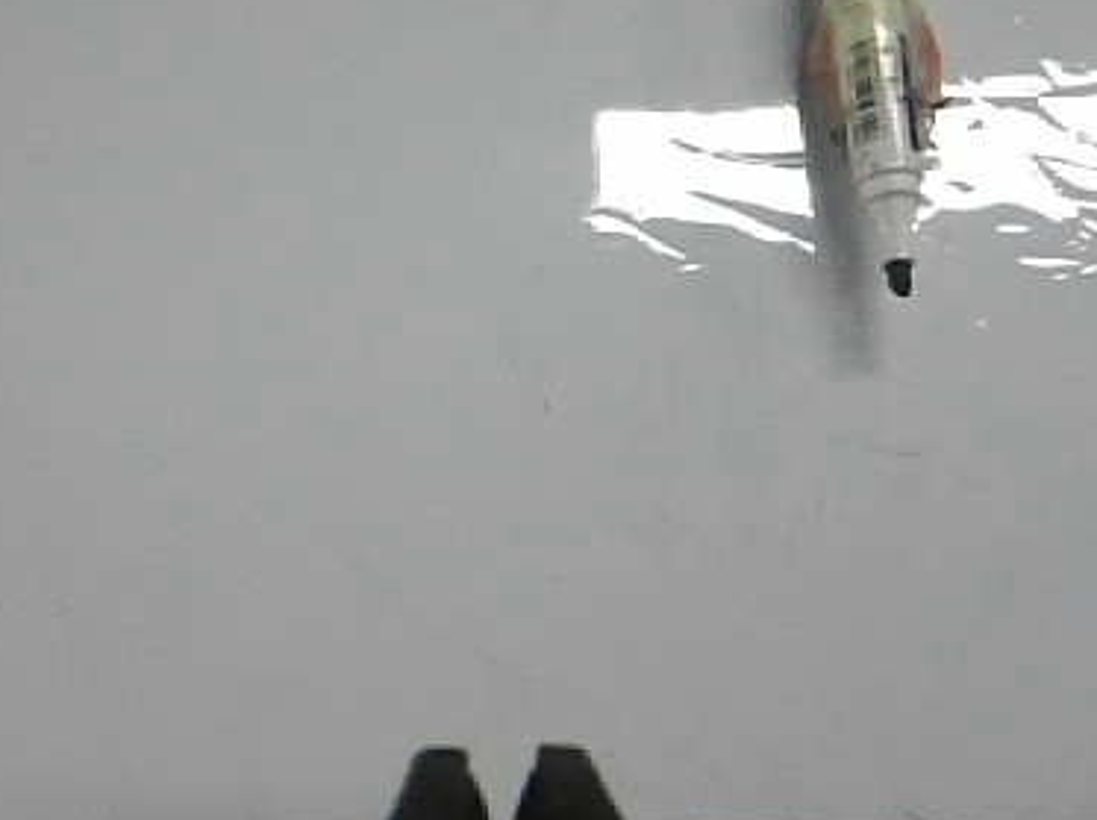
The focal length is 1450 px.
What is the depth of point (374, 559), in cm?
30.8
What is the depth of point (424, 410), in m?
0.318
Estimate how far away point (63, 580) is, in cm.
30.7
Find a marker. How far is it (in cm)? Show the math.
Pixel: (872, 60)
Opposite edges: (810, 45), (936, 45)
Apparent size = 936 - 810 = 126 px
Real size ≈ 2.8 cm
Distance = focal length × real size / apparent size = 1450 × 2.8 / 126 = 32.2 cm
